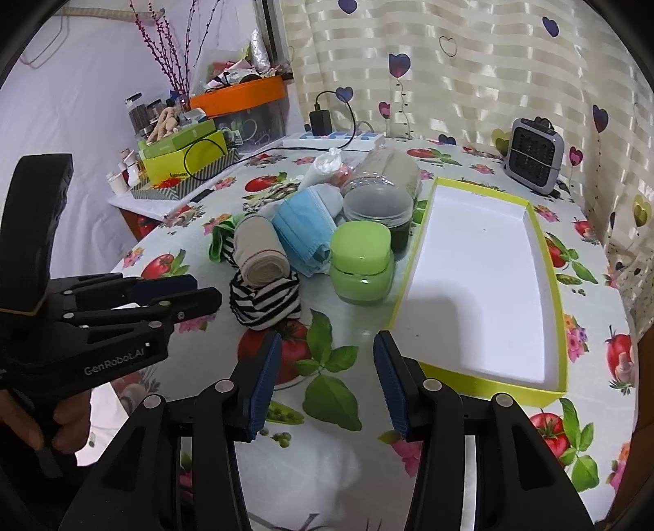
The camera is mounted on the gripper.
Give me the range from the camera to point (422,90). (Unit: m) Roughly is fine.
About 0.44 m
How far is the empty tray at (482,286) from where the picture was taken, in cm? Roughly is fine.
About 22 cm
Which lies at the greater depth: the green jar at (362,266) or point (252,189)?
Point (252,189)
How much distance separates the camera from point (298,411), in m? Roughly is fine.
About 0.17 m
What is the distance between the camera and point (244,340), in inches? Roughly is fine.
About 9 in
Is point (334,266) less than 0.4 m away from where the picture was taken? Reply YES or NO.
YES
